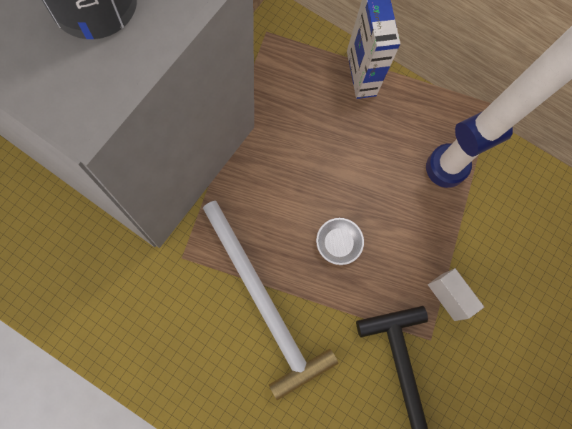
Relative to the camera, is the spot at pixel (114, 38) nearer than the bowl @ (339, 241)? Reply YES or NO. YES.
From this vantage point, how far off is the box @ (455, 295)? 89.3 centimetres, roughly.
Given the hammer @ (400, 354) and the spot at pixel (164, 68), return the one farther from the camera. The hammer @ (400, 354) sits farther back.
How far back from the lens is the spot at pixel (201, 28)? That's 58.3 centimetres.
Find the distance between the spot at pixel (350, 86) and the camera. Looks like 104.2 centimetres.
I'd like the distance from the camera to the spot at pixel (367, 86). That's 99.1 centimetres.
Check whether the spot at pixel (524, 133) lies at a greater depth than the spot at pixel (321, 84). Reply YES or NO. YES.
